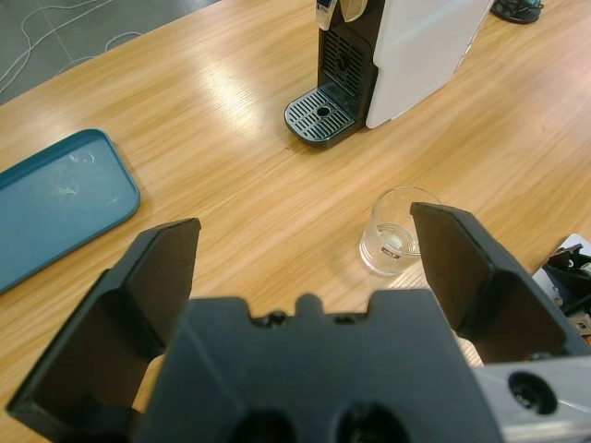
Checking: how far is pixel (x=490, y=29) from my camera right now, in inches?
Maybe 19.3 in.
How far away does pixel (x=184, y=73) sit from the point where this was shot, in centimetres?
It's roughly 44.9 cm from the lens.
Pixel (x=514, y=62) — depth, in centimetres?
45.7 cm from the camera.
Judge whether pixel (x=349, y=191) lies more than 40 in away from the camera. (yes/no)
no
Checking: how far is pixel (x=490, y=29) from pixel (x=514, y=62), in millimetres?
It comes to 89 mm.
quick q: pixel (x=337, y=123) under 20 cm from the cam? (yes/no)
no
